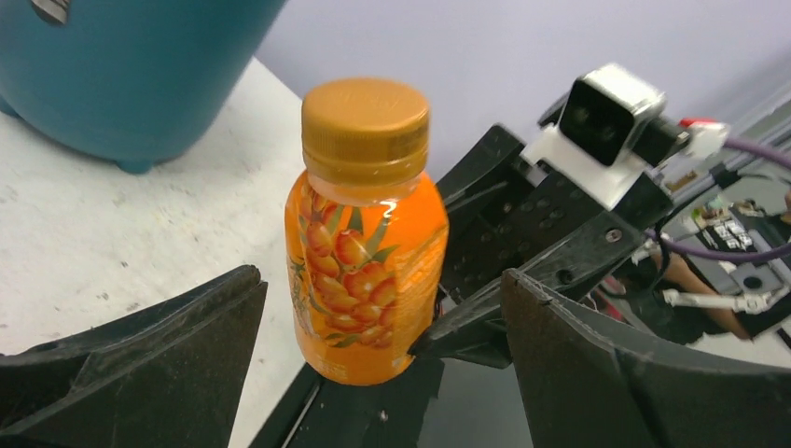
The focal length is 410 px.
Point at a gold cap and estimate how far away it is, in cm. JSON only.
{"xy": [364, 112], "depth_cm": 11.6}
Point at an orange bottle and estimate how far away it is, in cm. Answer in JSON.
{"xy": [367, 217], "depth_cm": 12.5}
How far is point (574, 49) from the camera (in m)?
0.654
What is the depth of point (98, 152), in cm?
39.7
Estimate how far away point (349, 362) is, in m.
0.160
